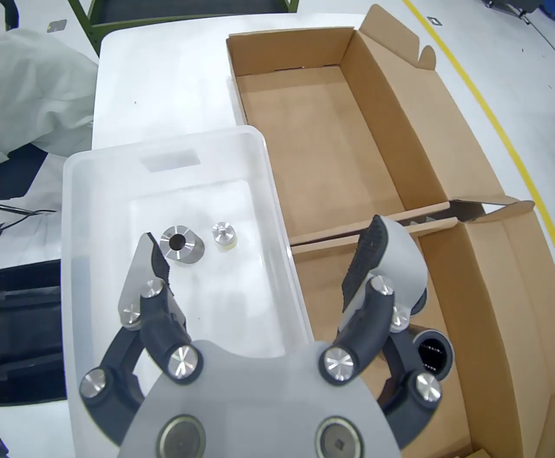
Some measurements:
Operator: What's the camera's distance to the smaller stud at (x=224, y=234)?
Robot: 23.1 centimeters
Operator: depth of the point at (x=59, y=332)
Robot: 48.4 centimeters
Operator: What depth does the camera see the point at (x=332, y=105) at?
Robot: 35.2 centimeters
Operator: How long would a straight line from the point at (x=305, y=290) to the smaller stud at (x=224, y=234) be?
Robot: 12.6 centimeters
Operator: need distance the point at (x=97, y=203) to the point at (x=448, y=326)
Robot: 46.4 centimeters
Operator: Looking at this photo, what's the depth of the point at (x=97, y=203)?
Robot: 22.9 centimeters
